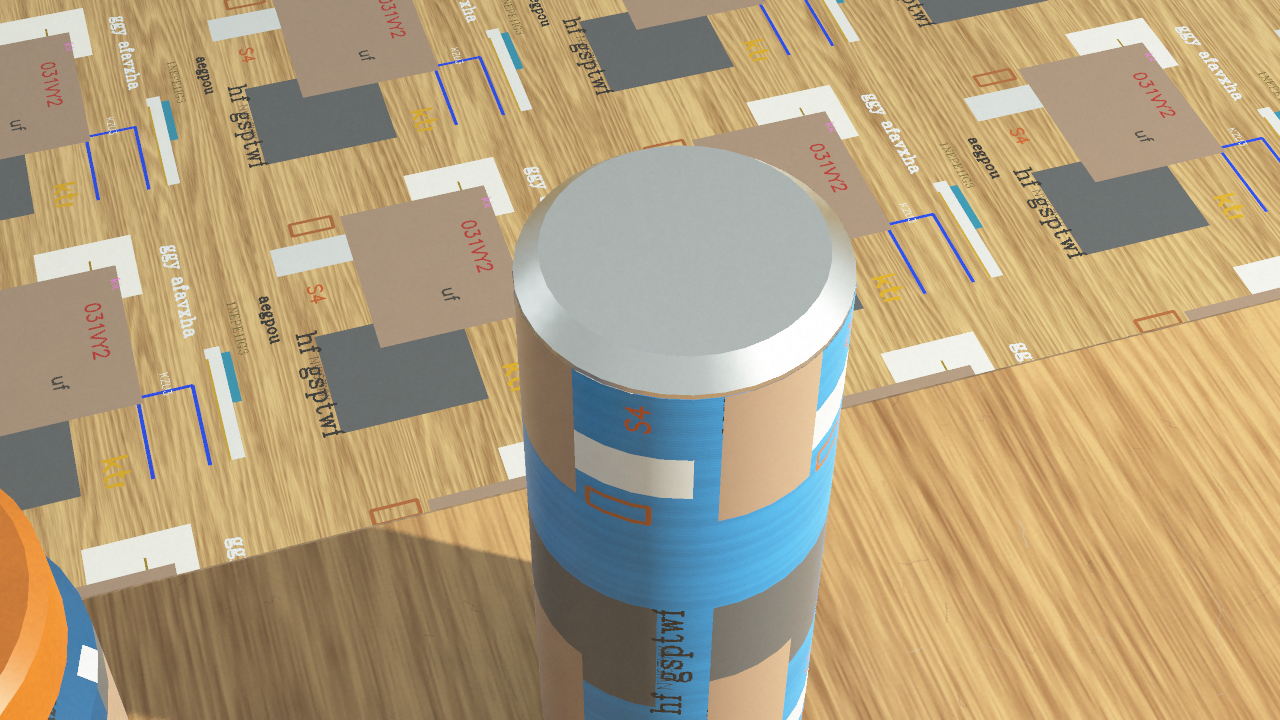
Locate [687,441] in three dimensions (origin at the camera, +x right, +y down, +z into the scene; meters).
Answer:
(0.007, 0.012, 0.291)

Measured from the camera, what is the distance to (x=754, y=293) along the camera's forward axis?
29.1 cm

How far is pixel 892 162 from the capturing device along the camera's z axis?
4.966ft

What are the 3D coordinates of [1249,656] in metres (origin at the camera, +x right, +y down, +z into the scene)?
(0.127, 0.062, 0.407)

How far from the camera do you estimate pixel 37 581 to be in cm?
24.7

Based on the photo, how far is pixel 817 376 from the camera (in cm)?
29.4

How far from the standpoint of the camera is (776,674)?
35.3 centimetres

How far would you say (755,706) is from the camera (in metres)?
0.36

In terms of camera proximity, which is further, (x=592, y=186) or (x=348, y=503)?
(x=348, y=503)

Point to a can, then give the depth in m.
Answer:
(679, 431), 0.289 m

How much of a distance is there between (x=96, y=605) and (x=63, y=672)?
0.17 m

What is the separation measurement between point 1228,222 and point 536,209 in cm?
125.4

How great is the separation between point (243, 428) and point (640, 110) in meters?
0.43

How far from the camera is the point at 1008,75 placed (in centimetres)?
158.2

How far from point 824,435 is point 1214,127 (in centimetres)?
131.7

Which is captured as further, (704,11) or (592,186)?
(704,11)

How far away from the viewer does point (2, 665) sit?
237mm

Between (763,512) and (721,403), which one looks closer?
(721,403)
